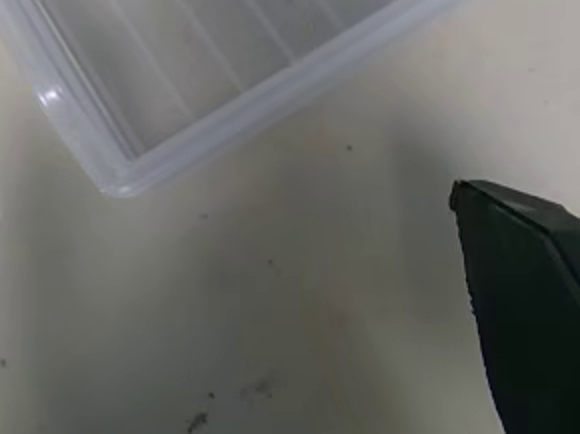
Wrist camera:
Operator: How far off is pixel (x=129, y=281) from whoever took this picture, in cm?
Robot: 14.5cm.
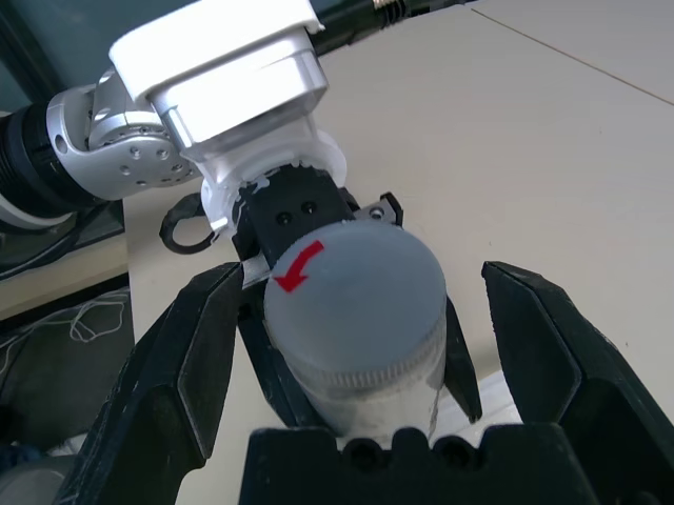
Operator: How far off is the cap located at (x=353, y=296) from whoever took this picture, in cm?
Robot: 12.3cm.
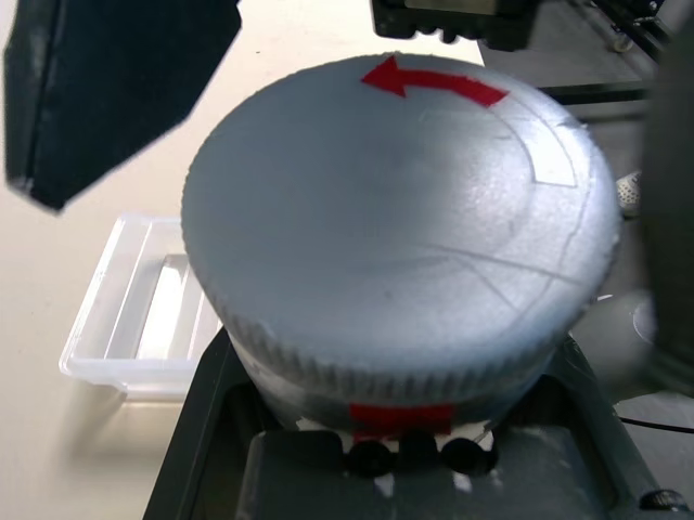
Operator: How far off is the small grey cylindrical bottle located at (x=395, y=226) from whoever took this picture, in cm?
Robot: 5.9cm.
